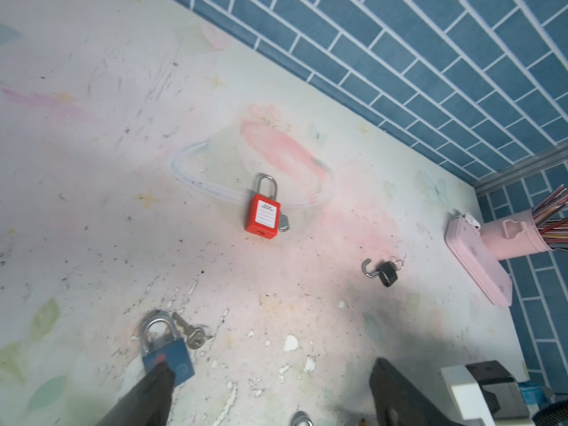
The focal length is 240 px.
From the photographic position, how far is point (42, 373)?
0.169 meters

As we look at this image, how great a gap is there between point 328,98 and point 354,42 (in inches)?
3.72

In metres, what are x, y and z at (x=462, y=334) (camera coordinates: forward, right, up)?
(0.469, 0.345, -0.221)

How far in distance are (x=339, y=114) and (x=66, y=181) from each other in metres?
0.476

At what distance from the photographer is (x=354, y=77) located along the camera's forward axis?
1.755 feet

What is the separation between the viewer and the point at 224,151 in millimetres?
341

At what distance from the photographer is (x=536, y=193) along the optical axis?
68.7cm

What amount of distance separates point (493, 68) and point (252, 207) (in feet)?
1.796

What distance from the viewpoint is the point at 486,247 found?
59.2cm

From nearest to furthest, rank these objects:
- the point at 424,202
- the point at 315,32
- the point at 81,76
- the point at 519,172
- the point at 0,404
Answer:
the point at 0,404 → the point at 81,76 → the point at 315,32 → the point at 424,202 → the point at 519,172

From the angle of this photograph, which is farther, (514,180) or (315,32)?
(514,180)

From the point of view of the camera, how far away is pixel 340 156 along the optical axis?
477 millimetres

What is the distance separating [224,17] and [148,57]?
7.60 inches

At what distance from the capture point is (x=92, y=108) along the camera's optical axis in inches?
10.64

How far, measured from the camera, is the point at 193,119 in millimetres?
336

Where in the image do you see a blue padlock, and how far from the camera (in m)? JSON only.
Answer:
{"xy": [168, 356], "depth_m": 0.205}

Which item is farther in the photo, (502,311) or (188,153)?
(502,311)

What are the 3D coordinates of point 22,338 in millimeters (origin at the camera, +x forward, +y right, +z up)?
(171, -210, -93)
